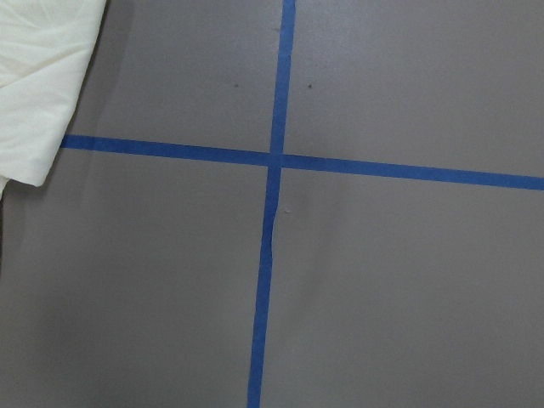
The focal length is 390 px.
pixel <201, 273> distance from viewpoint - 0.29m
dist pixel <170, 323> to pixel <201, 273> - 0.04m
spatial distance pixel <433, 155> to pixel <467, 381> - 0.18m
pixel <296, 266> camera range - 0.29m
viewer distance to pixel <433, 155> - 0.30m
